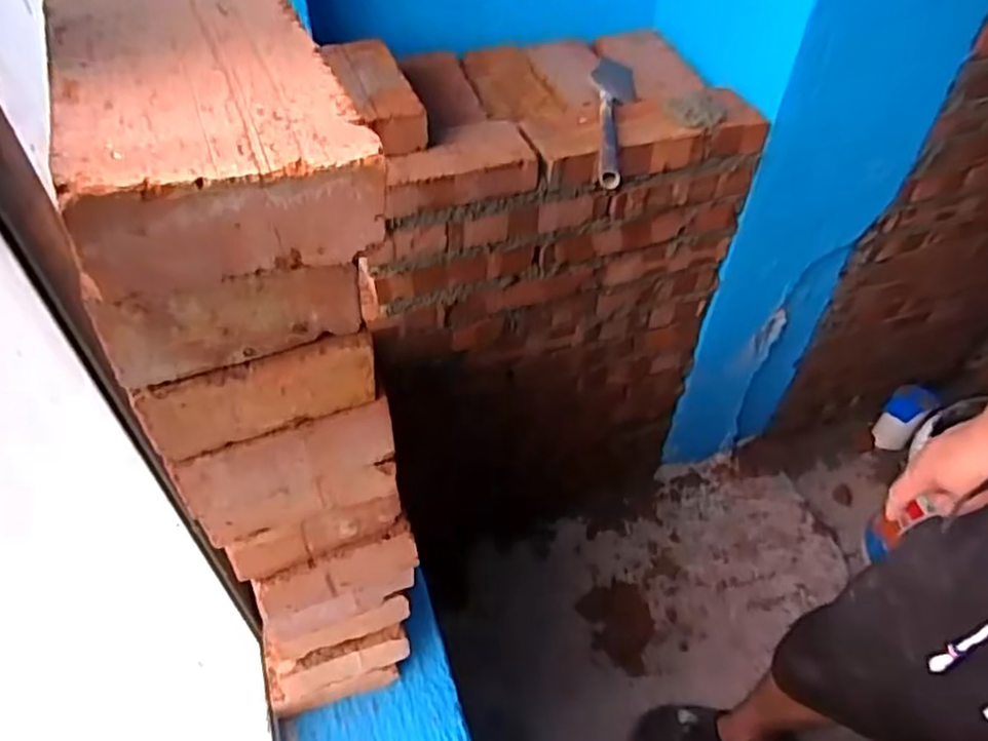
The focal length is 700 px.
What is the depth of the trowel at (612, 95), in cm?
91.9
